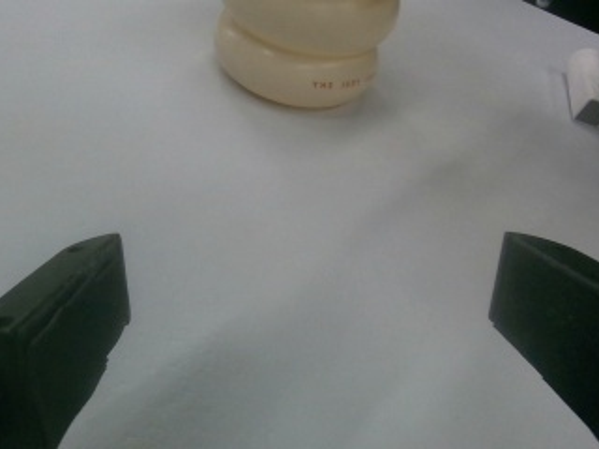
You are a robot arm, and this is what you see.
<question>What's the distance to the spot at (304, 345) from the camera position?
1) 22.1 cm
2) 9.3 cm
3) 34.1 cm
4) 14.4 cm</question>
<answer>4</answer>
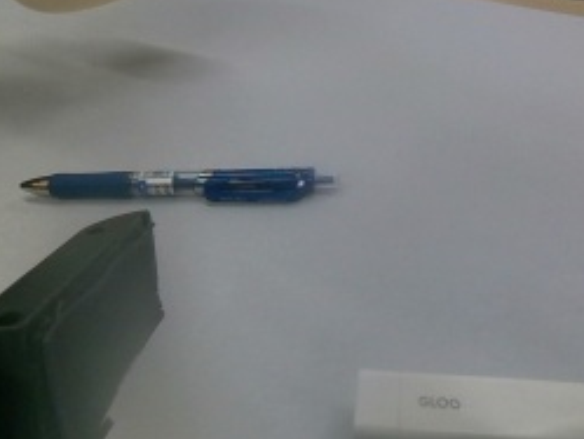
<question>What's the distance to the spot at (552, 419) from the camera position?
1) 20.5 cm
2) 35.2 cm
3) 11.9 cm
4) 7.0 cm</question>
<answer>3</answer>
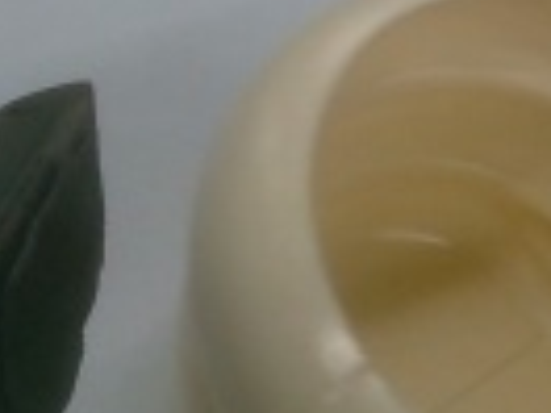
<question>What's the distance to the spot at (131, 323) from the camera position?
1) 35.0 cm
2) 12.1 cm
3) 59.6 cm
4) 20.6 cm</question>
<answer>4</answer>
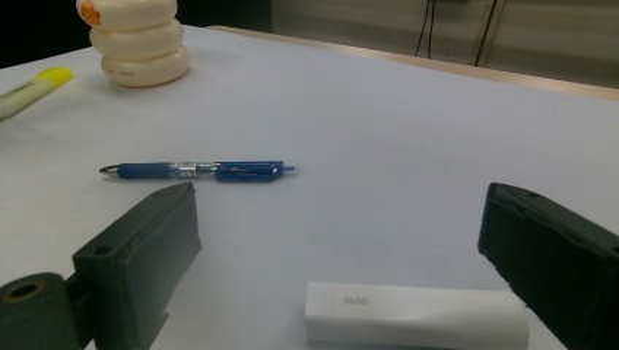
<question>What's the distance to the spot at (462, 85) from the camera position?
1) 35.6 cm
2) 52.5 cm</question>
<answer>1</answer>
